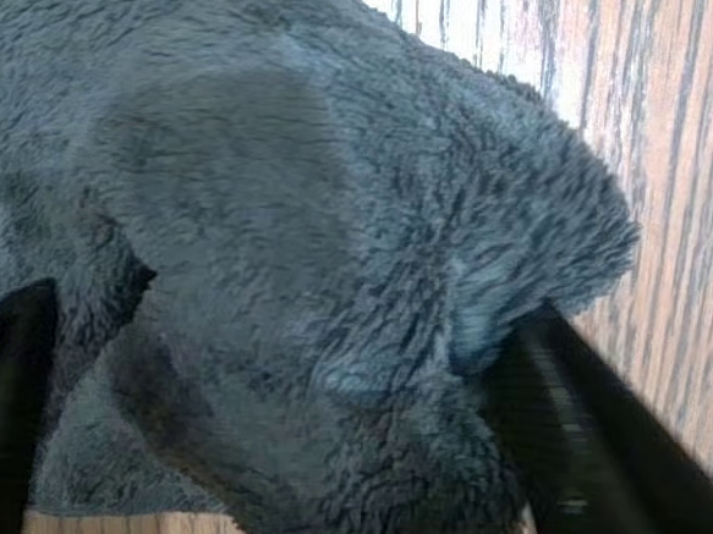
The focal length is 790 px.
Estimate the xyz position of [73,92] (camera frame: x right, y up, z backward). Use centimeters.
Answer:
(-4.9, 3.0, -13.2)

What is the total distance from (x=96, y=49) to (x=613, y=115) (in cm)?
11.7

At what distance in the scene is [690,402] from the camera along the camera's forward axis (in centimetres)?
21.7

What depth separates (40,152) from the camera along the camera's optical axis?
0.436 feet

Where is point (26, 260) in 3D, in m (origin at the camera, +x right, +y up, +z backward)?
(-0.060, 0.002, -0.136)

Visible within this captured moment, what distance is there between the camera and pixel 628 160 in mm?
196

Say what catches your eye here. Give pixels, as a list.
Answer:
- cloth (217, 141)

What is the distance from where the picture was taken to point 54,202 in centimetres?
13.2

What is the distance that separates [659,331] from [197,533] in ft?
0.414

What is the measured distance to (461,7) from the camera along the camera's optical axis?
0.586 feet

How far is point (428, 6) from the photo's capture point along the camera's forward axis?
0.177 meters

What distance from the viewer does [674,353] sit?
0.213 metres

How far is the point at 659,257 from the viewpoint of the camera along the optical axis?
204 mm
